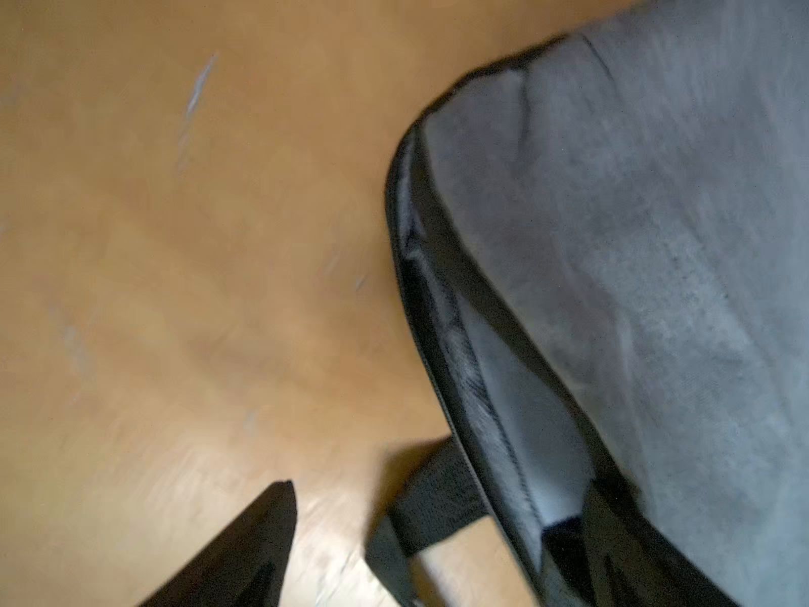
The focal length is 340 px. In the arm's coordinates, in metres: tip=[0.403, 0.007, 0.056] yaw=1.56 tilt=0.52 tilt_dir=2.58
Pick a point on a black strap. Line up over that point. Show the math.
Black strap: at (422, 521)
Spot straight below the gripper: (391, 430)
Gap right in the picture ≈ 0.011 m
Gap up in the picture ≈ -0.033 m
Picture right, in the arm's axes = (cos(yaw), sin(yaw)) = (cos(1.56), sin(1.56)) = (0.011, 1.000)
Picture up, in the arm's axes = (-sin(yaw), cos(yaw)) = (-1.000, 0.011)
Move = gap right × picture right + gap up × picture up = 0.011 × (0.011, 1.000) + (-0.033) × (-1.000, 0.011) = (0.033, 0.011) m
Target = tip + move = (0.403, 0.007) + (0.033, 0.011) = (0.436, 0.018) m
Length of the move = √(0.033² + 0.011²) = 0.035 m
Lined up before moving (within 0.02 m)? 0.035 ≥ 0.02, so no
